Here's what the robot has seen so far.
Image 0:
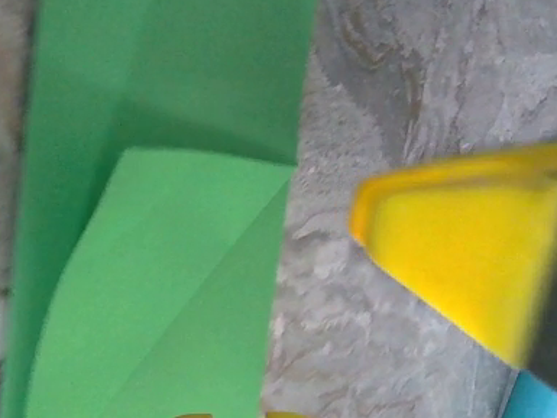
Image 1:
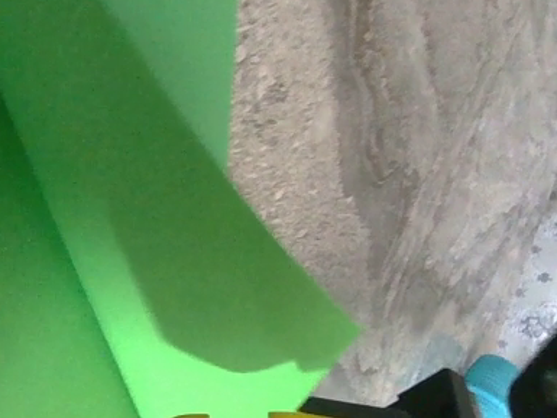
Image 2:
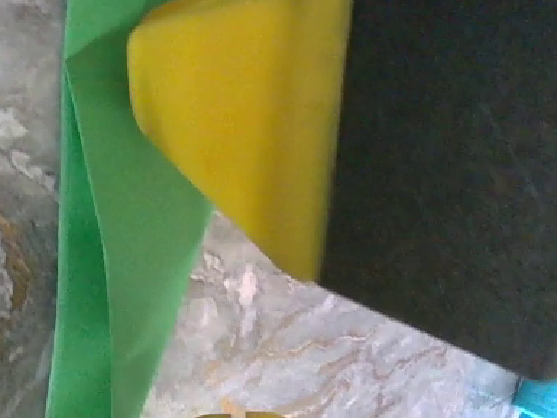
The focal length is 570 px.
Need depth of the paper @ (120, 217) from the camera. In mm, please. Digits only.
91

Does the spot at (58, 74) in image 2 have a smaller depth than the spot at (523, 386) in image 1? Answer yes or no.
Yes

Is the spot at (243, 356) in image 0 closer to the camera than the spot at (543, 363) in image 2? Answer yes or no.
No

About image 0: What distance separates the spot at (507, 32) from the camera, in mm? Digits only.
330

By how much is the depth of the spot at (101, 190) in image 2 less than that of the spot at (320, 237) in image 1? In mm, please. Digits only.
107

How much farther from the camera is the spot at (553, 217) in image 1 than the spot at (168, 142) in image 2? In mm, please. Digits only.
570

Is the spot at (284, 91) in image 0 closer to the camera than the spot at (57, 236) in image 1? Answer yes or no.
No

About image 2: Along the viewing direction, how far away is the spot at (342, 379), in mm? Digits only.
171

